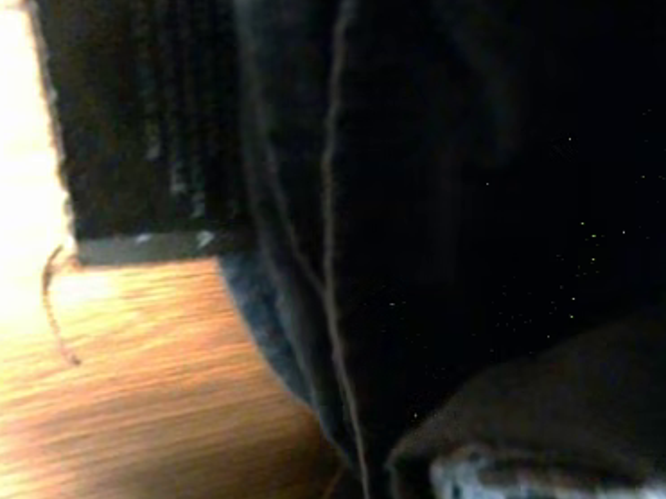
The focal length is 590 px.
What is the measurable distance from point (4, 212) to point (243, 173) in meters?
0.028

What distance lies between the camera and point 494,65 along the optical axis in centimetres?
8.7

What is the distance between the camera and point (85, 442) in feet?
0.291

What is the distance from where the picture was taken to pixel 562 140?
9.2cm

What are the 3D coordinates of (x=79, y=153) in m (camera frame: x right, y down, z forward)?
(-0.029, -0.011, 0.072)

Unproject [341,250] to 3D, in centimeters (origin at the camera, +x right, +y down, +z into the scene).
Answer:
(0.2, 0.0, 9.0)

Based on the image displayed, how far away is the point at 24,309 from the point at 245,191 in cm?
3.1

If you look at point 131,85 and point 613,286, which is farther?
point 613,286

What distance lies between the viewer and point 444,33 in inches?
3.33

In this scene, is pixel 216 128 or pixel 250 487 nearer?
pixel 216 128

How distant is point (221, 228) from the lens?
8.4 centimetres

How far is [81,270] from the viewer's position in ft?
0.254

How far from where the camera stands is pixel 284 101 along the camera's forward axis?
0.267 feet

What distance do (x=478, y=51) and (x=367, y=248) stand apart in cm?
3.4

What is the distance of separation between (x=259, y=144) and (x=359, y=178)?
0.051 feet

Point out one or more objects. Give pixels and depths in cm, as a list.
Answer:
- navy fabric (604,201): 9.6 cm

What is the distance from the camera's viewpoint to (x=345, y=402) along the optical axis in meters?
0.095
